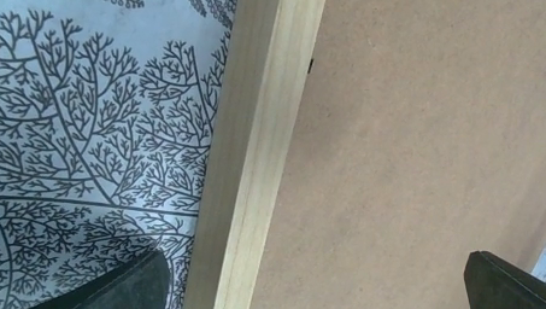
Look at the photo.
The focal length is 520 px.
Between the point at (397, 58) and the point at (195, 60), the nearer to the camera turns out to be the point at (195, 60).
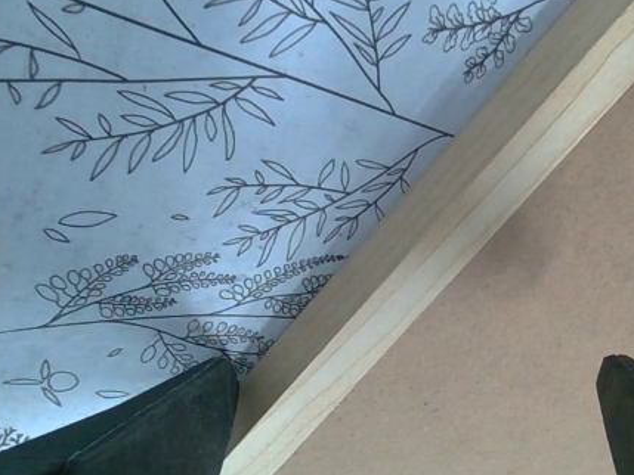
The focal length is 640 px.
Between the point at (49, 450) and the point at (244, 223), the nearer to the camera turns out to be the point at (49, 450).
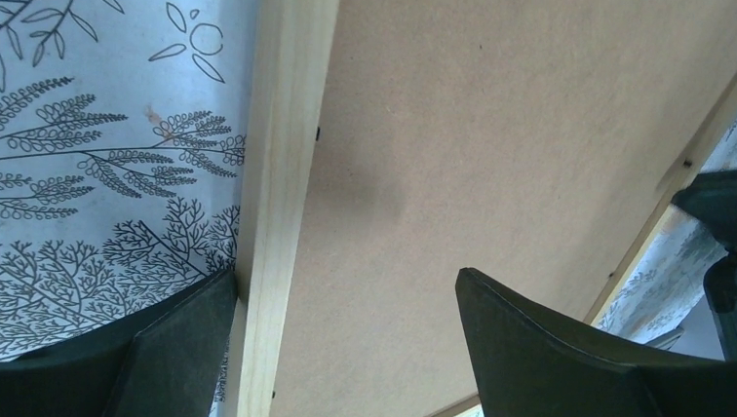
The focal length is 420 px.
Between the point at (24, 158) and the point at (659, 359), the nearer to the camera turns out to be the point at (659, 359).
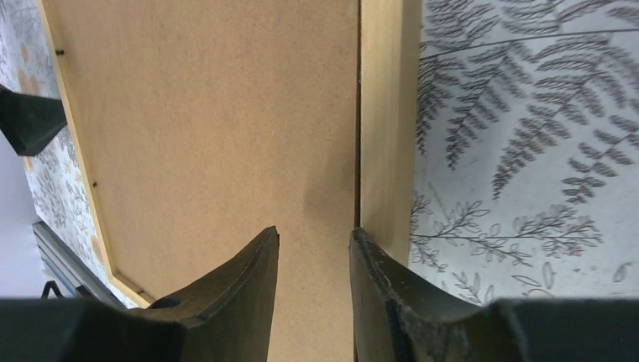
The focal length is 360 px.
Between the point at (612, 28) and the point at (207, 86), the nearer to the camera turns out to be the point at (612, 28).
